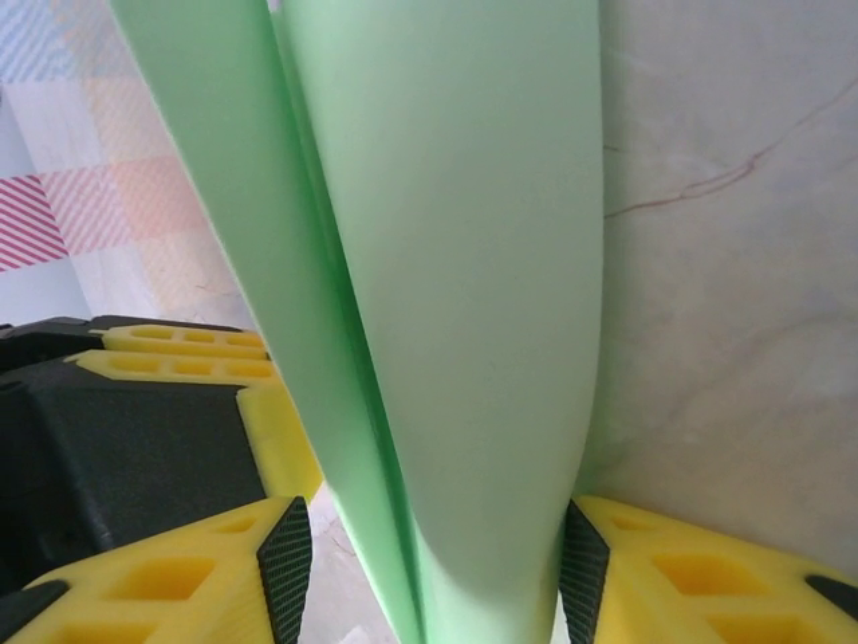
What's the planar correction from the current tool axis to the thin pale mint-green paper sheet at <453, 110>?
=> Right: 0.003 meters; up: 0.067 meters
Ignoring left-right and up-down, how far ahead of the fingers along the gripper's pointing direction is the thin pale mint-green paper sheet at <453, 110>?
=> 0.011 meters
